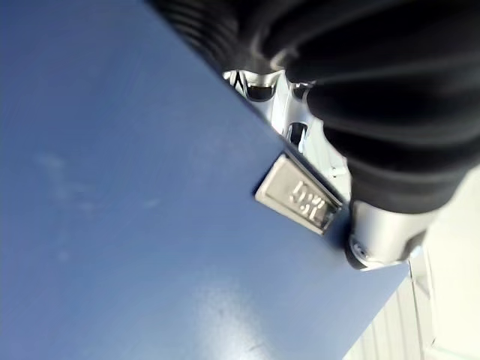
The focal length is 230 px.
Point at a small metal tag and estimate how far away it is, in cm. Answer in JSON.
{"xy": [300, 196], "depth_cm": 8.7}
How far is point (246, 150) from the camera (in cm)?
7.5
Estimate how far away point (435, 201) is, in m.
0.065
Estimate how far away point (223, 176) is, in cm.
7.3
